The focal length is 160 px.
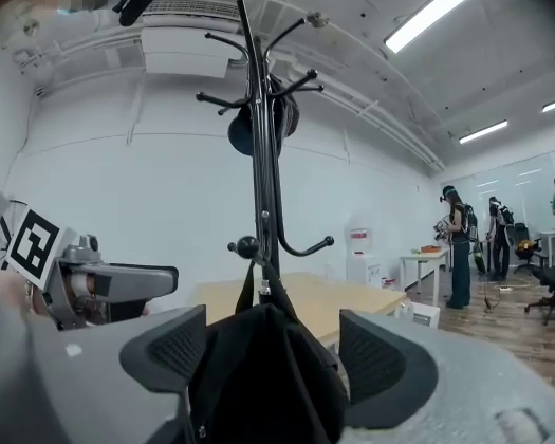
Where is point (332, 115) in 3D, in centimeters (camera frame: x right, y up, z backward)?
(80.7, 156.1, -206.6)

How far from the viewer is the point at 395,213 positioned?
2.340 metres

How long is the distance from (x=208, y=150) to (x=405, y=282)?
3.400m

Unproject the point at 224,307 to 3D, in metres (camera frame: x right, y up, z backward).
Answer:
(-0.239, -0.385, -0.642)

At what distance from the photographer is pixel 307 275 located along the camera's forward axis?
1.347 m

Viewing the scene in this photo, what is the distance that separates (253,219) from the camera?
1.410m

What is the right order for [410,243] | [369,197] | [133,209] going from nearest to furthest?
[133,209], [369,197], [410,243]

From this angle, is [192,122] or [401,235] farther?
[401,235]

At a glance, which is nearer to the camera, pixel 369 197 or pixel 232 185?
pixel 232 185

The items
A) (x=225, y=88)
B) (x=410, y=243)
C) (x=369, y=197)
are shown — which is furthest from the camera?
(x=410, y=243)

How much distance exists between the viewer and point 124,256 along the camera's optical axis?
0.945 m

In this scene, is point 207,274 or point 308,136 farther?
point 308,136

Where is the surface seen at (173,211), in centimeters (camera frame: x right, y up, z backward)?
(-84.1, 9.2, -115.8)

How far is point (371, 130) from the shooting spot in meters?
2.449

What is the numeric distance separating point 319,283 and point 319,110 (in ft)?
7.306

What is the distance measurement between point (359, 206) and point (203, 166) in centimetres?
188.5

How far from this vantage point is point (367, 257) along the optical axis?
154.9cm

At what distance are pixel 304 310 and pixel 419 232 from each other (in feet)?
11.372

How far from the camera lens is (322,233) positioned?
5.542ft

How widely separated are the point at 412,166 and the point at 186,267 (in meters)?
4.559

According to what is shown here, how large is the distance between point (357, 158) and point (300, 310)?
7.404 feet

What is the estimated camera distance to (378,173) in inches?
90.11

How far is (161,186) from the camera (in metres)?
1.140
